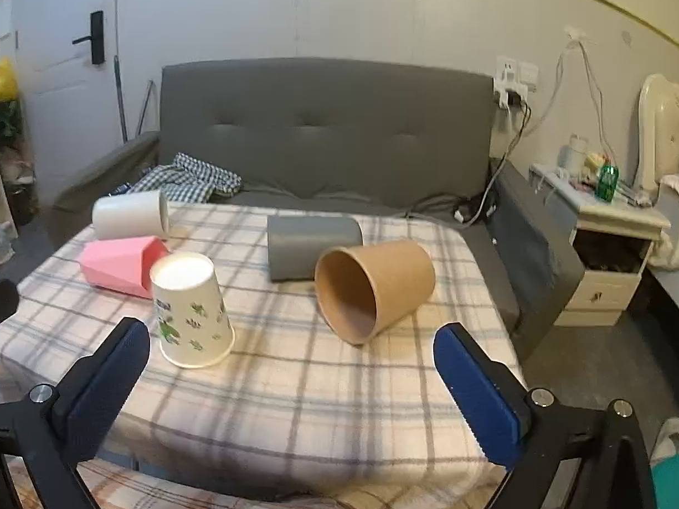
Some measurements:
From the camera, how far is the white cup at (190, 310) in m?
0.244
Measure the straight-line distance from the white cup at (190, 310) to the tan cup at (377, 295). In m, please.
0.144
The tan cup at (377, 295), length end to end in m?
0.115
